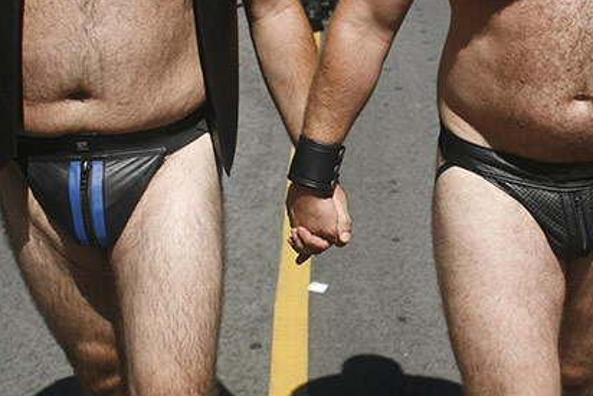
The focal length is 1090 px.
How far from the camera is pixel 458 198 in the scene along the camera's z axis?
2.82m

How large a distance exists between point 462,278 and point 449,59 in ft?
1.96

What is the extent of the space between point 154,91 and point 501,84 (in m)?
0.91

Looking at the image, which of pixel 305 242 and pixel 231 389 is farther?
pixel 231 389

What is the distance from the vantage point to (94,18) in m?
2.77

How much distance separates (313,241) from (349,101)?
424mm

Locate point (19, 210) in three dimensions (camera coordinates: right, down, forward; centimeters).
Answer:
(-76, 4, 302)

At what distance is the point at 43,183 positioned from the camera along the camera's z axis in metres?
2.93

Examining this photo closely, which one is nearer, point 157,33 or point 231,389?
point 157,33

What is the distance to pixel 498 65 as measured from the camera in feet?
9.01

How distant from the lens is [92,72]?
282 centimetres

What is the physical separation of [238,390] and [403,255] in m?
1.34

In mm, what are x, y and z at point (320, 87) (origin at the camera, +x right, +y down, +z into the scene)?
(64, -299, 2921)

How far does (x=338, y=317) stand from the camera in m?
4.72

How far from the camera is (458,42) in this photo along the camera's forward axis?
285cm

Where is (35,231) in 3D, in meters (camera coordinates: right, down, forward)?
(-0.72, 0.09, 3.02)

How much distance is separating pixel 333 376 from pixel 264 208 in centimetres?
171

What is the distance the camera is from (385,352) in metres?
4.46

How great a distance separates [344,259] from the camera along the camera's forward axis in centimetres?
527

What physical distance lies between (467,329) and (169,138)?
944 mm
